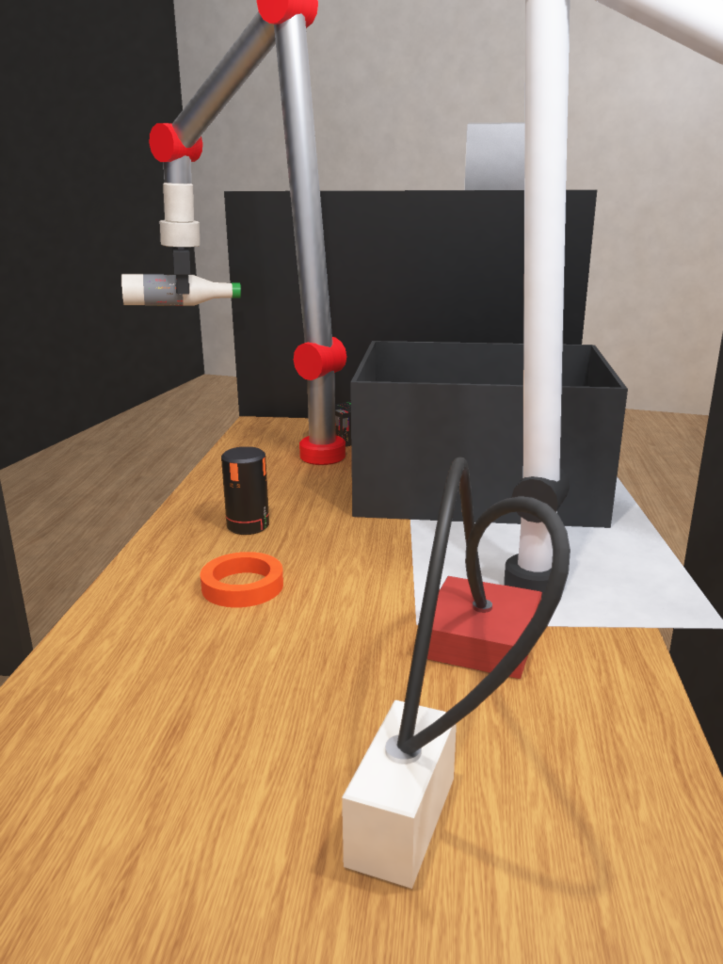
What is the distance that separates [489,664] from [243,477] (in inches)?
18.76

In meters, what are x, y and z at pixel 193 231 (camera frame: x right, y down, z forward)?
(-0.326, -0.487, 1.513)

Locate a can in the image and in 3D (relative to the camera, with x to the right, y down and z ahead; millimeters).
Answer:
(245, 490), at (-172, 12, 1154)

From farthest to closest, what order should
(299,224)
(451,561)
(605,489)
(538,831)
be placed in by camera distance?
(299,224), (605,489), (451,561), (538,831)

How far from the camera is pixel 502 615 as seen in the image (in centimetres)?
88.6

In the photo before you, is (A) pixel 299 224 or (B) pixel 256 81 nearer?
(A) pixel 299 224

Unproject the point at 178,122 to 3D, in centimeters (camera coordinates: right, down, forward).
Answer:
(-33.3, -65.4, 142.0)

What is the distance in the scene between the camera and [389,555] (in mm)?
1119

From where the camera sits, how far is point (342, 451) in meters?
1.47

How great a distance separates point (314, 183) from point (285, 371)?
50.7 centimetres

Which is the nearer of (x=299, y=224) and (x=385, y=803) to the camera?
(x=385, y=803)

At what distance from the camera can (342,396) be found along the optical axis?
1748mm

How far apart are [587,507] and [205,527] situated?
0.59m

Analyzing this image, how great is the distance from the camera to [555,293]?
876 millimetres

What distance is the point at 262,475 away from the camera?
1164mm

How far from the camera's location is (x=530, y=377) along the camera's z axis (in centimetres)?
91.5

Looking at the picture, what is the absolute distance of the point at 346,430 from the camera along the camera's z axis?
5.068ft

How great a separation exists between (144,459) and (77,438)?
1.722 feet
